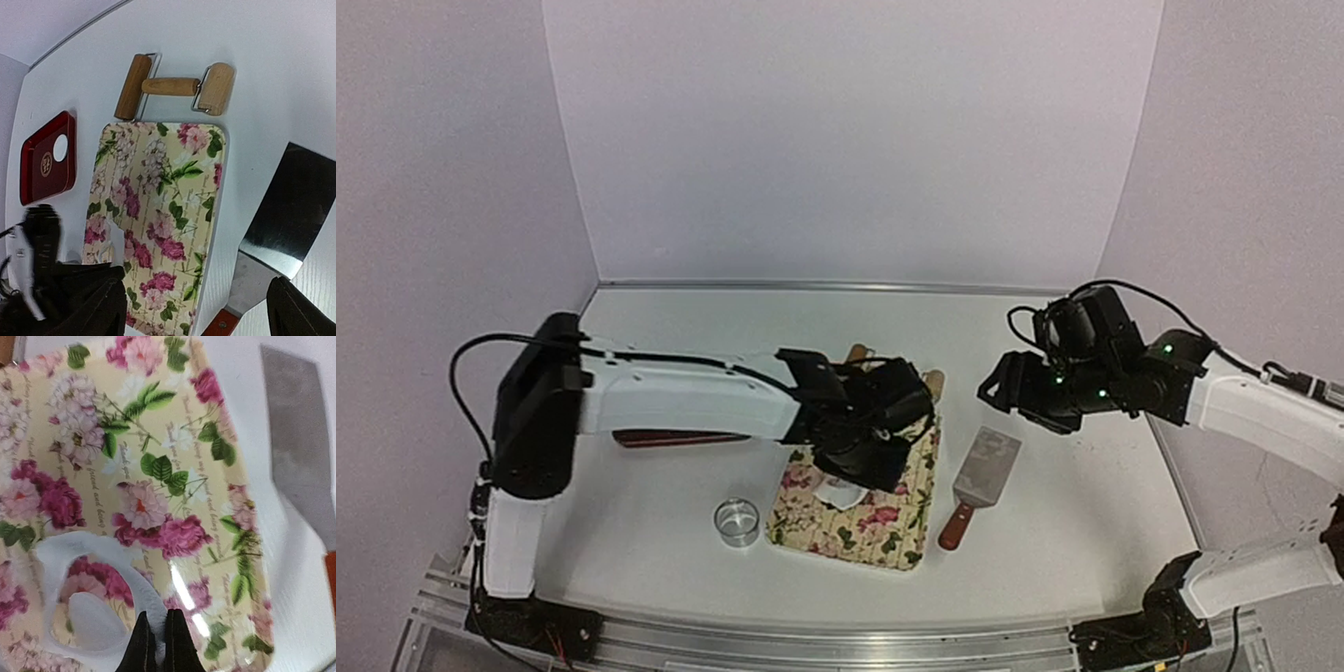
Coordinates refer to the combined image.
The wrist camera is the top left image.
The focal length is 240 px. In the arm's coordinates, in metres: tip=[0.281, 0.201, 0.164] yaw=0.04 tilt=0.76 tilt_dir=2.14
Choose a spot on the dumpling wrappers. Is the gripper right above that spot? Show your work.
Dumpling wrappers: at (60, 146)
Where the gripper would land: (269, 240)
Error right in the image ≈ -0.388 m
Error up in the image ≈ 0.155 m
Image right, in the arm's axes = (cos(yaw), sin(yaw)) = (cos(0.04), sin(0.04)) = (0.999, 0.040)
Image up, in the arm's axes = (-sin(yaw), cos(yaw)) = (-0.040, 0.999)
Move = error right × image right + error up × image up = -0.388 × (0.999, 0.040) + 0.155 × (-0.040, 0.999) = (-0.394, 0.139) m
New position = tip + move = (0.281, 0.201) + (-0.394, 0.139) = (-0.113, 0.340) m
Distance to move = √((-0.394)² + 0.139²) = 0.418 m
Lined up (within 0.02 m)? 0.418 ≥ 0.02, so no
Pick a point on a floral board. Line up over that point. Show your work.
Floral board: at (162, 196)
Where the gripper would land: (269, 240)
Error right in the image ≈ -0.135 m
Error up in the image ≈ 0.052 m
Image right, in the arm's axes = (cos(yaw), sin(yaw)) = (cos(0.04), sin(0.04)) = (0.999, 0.040)
Image up, in the arm's axes = (-sin(yaw), cos(yaw)) = (-0.040, 0.999)
Move = error right × image right + error up × image up = -0.135 × (0.999, 0.040) + 0.052 × (-0.040, 0.999) = (-0.137, 0.047) m
New position = tip + move = (0.281, 0.201) + (-0.137, 0.047) = (0.144, 0.248) m
Distance to move = √((-0.137)² + 0.047²) = 0.145 m
Lined up to begin with (within 0.02 m)? 0.145 ≥ 0.02, so no
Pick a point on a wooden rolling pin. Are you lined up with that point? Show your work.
Wooden rolling pin: at (172, 86)
Where the gripper would land: (269, 240)
Error right in the image ≈ -0.106 m
Error up in the image ≈ 0.189 m
Image right, in the arm's axes = (cos(yaw), sin(yaw)) = (cos(0.04), sin(0.04)) = (0.999, 0.040)
Image up, in the arm's axes = (-sin(yaw), cos(yaw)) = (-0.040, 0.999)
Move = error right × image right + error up × image up = -0.106 × (0.999, 0.040) + 0.189 × (-0.040, 0.999) = (-0.113, 0.185) m
New position = tip + move = (0.281, 0.201) + (-0.113, 0.185) = (0.168, 0.386) m
Distance to move = √((-0.113)² + 0.185²) = 0.217 m
Lined up (within 0.02 m)? 0.217 ≥ 0.02, so no
